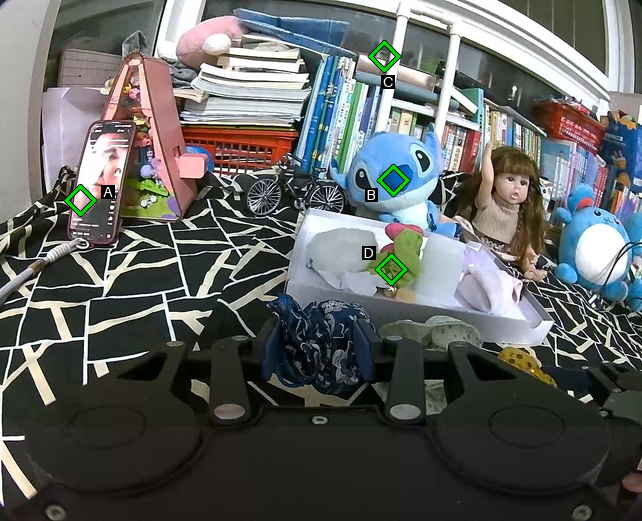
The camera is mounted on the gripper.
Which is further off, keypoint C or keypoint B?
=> Keypoint C.
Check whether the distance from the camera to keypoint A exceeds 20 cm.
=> Yes.
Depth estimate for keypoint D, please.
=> 31.9 cm.
